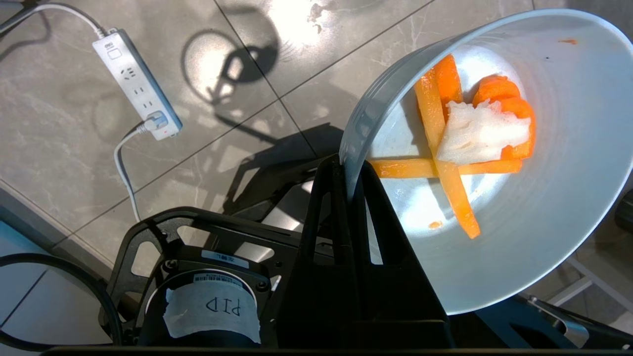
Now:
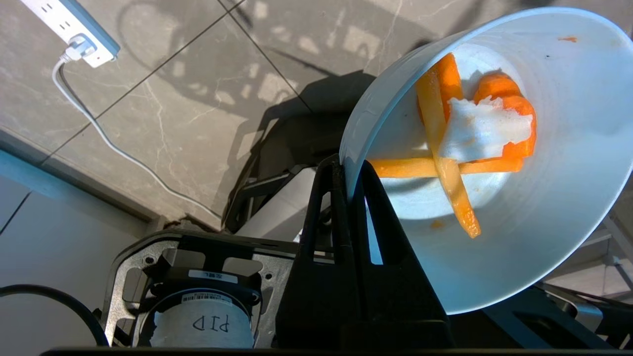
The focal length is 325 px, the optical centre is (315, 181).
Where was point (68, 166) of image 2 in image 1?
[83, 248]
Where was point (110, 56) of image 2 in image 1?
[174, 131]
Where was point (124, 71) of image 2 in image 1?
[178, 146]
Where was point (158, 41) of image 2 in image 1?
[217, 121]
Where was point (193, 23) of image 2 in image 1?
[249, 107]
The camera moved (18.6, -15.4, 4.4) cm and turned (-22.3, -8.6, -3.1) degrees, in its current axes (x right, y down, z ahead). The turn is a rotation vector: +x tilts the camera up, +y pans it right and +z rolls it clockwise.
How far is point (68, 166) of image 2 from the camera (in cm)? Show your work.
Match in image 1: (83, 248)
Lens distortion: small
Without the rotation = (83, 248) rotated by (22.3, 8.6, 3.1) degrees = (150, 109)
Shift in x = 150 - 68 = 82 px
Pixels from centre = 150 - 315 = -165 px
Depth = (focal length * move right - pixels from centre * move ahead) / shift = (325 * 18.6 - (-165) * 4.4) / 82 = (6045 - (-726)) / 82 = 6771 / 82 = 82.6 cm
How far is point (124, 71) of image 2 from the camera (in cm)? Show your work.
Match in image 1: (178, 146)
Lens distortion: small
Without the rotation = (178, 146) rotated by (22.3, 8.6, 3.1) degrees = (225, 4)
Shift in x = 225 - 124 = 101 px
Pixels from centre = 225 - 315 = -90 px
Depth = (focal length * move right - pixels from centre * move ahead) / shift = (325 * 18.6 - (-90) * 4.4) / 101 = (6045 - (-396)) / 101 = 6441 / 101 = 63.8 cm
